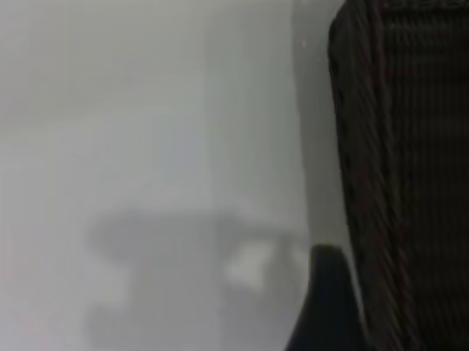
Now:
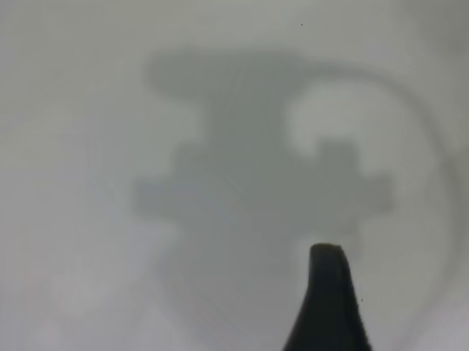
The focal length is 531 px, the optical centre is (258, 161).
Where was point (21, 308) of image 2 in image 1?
out of view
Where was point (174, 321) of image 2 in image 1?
[38, 292]
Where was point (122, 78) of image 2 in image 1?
[56, 60]
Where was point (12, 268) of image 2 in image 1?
out of view
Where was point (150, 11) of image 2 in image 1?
[98, 14]
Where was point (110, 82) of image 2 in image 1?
[45, 60]
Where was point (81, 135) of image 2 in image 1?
[4, 98]
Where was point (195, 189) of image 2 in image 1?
[95, 168]
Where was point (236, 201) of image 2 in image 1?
[130, 187]
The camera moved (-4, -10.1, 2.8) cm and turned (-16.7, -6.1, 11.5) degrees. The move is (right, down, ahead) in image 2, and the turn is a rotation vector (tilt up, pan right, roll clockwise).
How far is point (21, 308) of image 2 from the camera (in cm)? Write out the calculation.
Match in image 1: out of view, so can't triangulate
Depth by eye ≈ 34.3 cm
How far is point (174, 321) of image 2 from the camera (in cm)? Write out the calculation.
Match in image 1: (38, 292)
Lens distortion: small
Corrected for the turn = (38, 292) rotated by (16.7, 6.1, -11.5) degrees = (121, 166)
Disparity in y = 166 - 321 = -155 px
Pixels from centre = 166 - 161 = 5 px
Depth = (focal length * move down - pixels from centre * move ahead) / disparity = (531 * (-10.1) - 5 * 2.8) / (-155) = (-5363.1 - 14) / (-155) = -5377.1 / (-155) = 34.7 cm
